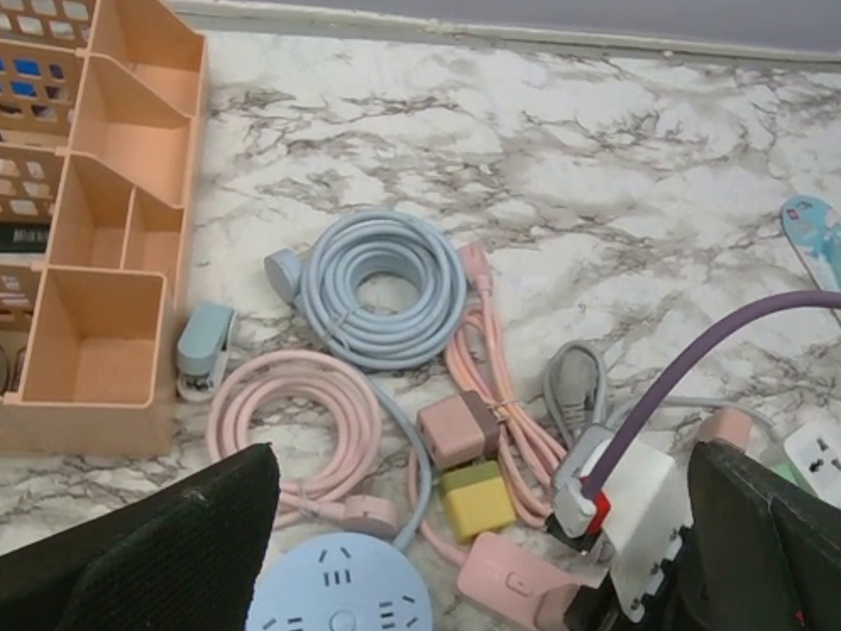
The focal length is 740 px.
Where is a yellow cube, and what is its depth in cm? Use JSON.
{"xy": [474, 493], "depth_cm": 48.9}
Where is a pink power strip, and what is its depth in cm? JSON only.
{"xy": [515, 586], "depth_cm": 46.8}
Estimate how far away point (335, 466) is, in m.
0.481
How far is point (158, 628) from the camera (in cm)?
9.8
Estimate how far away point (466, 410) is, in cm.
49.8
